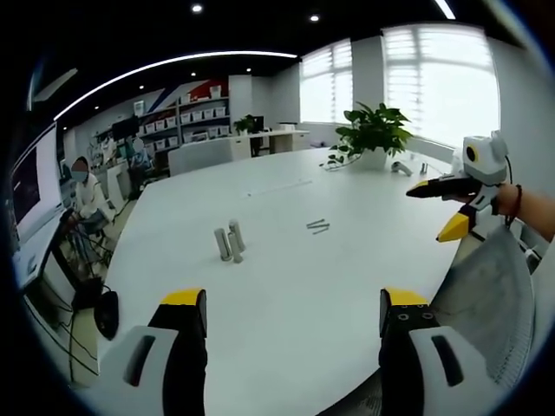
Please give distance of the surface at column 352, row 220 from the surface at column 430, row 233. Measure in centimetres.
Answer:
22.7 centimetres
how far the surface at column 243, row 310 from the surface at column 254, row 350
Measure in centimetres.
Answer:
6.9 centimetres
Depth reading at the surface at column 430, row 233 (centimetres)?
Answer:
37.9 centimetres
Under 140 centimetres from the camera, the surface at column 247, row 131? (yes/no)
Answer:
no
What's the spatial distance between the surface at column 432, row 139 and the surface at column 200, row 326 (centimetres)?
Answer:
266.3 centimetres
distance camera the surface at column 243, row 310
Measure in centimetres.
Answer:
24.2 centimetres
